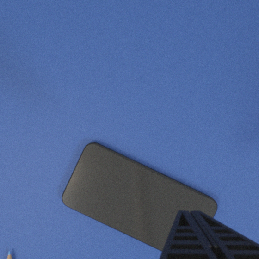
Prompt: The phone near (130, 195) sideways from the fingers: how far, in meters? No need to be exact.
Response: 0.03 m to the left to line up with the phone near (130, 195).

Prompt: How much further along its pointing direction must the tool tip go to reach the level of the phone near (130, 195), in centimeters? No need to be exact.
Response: About 10 cm.

